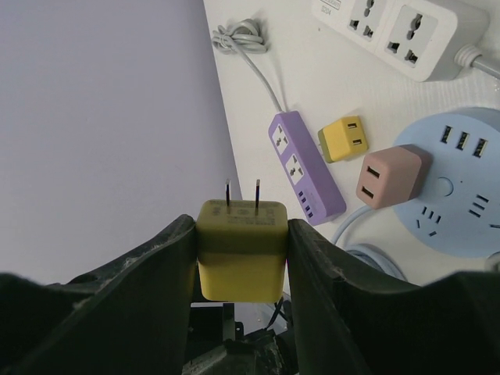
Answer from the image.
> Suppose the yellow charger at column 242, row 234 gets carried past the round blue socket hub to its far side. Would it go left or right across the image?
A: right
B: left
A
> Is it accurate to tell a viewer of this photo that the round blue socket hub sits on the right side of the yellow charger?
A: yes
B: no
A
